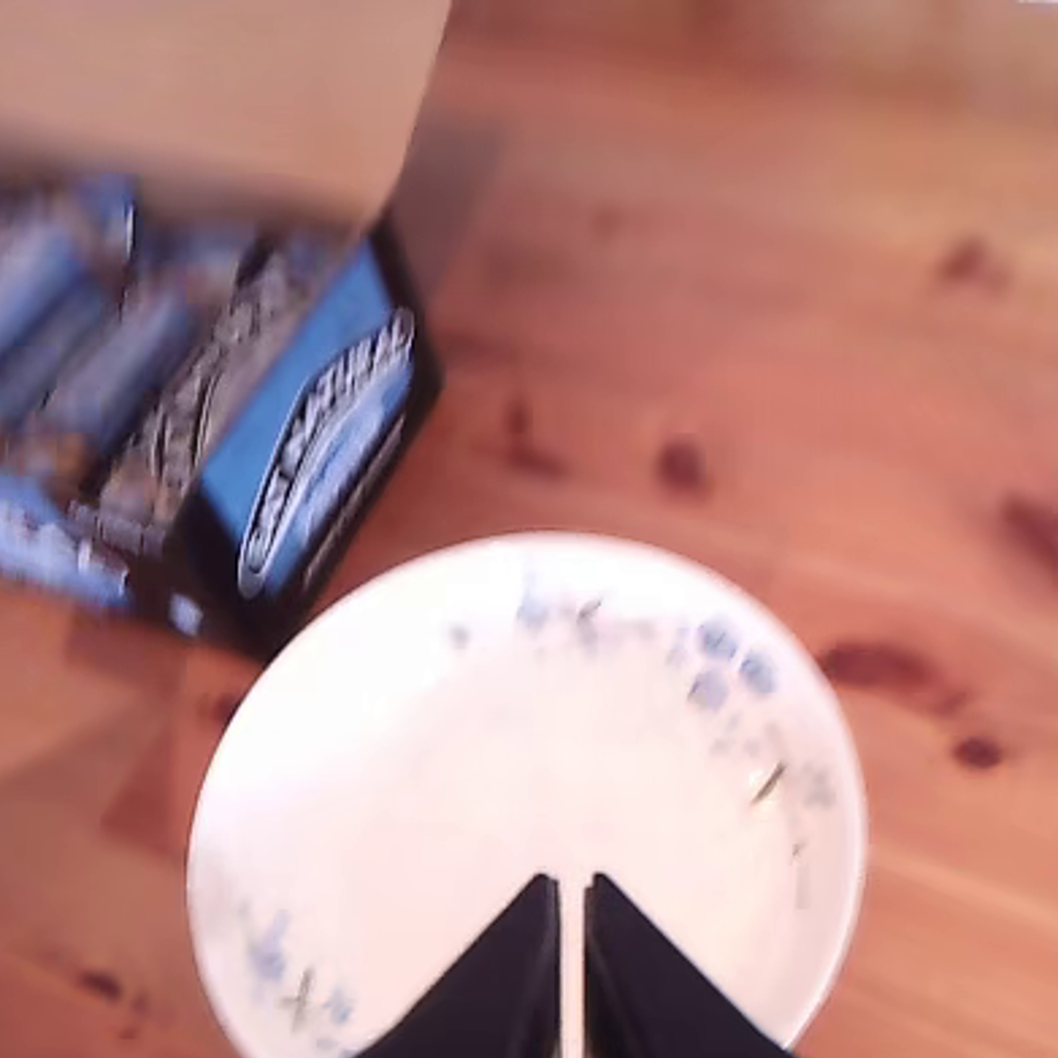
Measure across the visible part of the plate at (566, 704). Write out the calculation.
Real size: about 19.2 cm
Opposite edges: (215, 758), (851, 925)
Size in pixels = sqrt((851 - 215)^2 + (925 - 758)^2) = 658 px
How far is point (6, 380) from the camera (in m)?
0.439
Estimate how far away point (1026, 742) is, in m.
0.378
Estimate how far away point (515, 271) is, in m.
0.521
